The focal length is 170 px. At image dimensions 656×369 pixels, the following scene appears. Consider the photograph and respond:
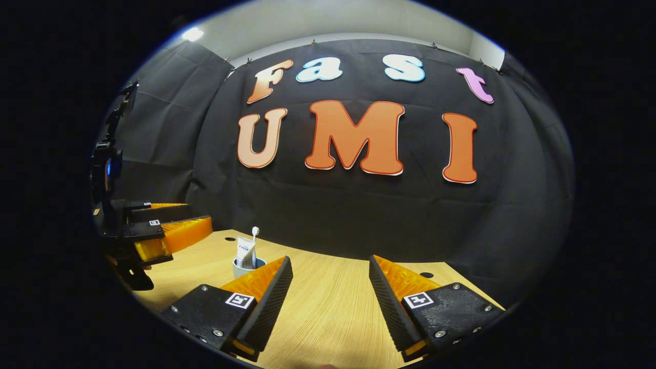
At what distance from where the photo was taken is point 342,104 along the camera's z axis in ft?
1.863

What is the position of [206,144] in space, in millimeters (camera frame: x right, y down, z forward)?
(-727, -390, 794)

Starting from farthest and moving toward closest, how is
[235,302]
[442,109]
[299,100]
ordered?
[299,100] → [442,109] → [235,302]

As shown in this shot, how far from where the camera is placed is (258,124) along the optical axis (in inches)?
27.89

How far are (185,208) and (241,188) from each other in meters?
0.461

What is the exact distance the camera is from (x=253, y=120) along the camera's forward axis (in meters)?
0.711

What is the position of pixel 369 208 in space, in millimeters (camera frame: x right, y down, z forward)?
(153, 31, 578)

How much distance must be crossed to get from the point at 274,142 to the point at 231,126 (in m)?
0.474

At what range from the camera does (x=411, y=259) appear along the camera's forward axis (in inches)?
21.48

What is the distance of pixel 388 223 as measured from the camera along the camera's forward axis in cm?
56.1

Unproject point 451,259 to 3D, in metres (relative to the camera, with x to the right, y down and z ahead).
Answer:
(0.497, 0.264, 0.488)

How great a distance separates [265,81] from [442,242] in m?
1.246

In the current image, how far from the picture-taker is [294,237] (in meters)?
0.679

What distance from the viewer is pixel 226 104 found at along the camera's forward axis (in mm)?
823

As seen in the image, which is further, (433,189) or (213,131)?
(213,131)

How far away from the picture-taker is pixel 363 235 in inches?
23.34

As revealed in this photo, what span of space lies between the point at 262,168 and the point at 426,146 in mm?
674

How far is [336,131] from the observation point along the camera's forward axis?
1.915ft

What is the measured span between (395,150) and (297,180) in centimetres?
38.8

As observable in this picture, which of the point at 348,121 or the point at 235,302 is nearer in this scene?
the point at 235,302

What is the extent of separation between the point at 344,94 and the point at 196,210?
1053 mm

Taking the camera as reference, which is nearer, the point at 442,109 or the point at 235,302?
the point at 235,302

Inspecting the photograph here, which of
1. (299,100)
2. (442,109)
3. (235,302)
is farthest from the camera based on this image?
(299,100)
